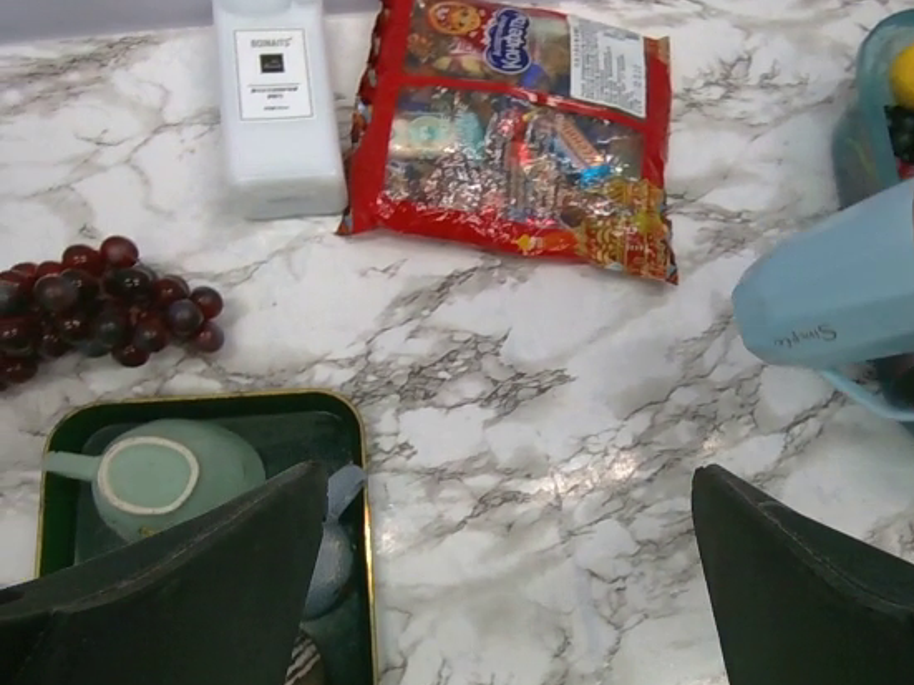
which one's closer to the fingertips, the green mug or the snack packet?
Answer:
The green mug.
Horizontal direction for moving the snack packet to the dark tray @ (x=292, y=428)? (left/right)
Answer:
Left.
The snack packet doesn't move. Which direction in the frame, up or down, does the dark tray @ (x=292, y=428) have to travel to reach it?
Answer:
Up.
